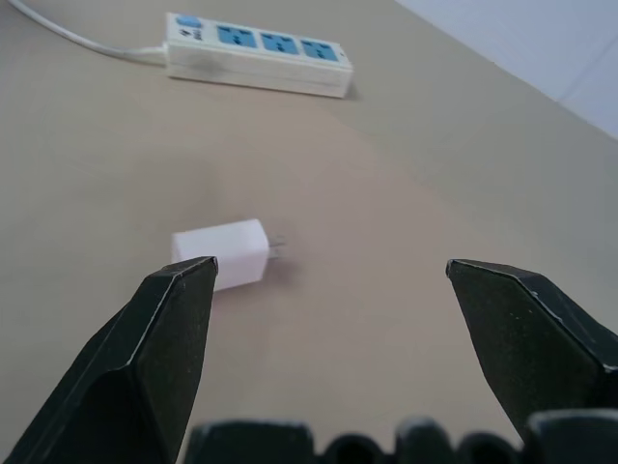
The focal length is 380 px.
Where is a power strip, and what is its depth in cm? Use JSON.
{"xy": [209, 50], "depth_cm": 32.9}
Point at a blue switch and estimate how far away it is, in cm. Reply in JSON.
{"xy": [189, 21], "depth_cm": 34.0}
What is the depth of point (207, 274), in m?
0.096
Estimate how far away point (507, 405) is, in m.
0.077
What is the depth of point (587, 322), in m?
0.064
